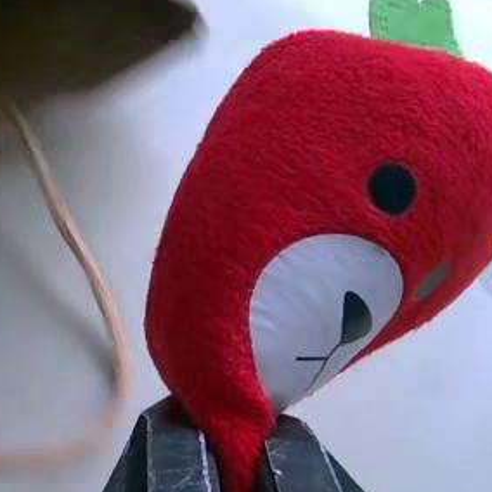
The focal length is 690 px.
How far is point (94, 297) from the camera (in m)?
0.209
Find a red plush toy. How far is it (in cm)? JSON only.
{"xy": [347, 193], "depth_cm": 7.9}
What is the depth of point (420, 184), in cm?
8.0
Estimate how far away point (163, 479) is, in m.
0.071
